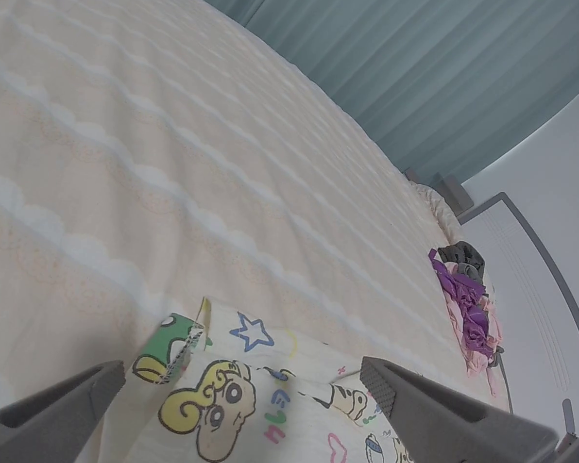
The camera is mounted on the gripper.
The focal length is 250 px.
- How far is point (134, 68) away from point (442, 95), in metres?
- Just about 1.635 metres.
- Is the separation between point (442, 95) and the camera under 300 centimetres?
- Yes.
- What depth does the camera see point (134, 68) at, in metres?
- Maybe 0.214 metres.
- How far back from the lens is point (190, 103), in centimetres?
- Around 24.7 centimetres.
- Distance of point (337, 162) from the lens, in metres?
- Looks like 0.507 metres.
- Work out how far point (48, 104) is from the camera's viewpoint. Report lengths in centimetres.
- Estimated at 11.9 centimetres.
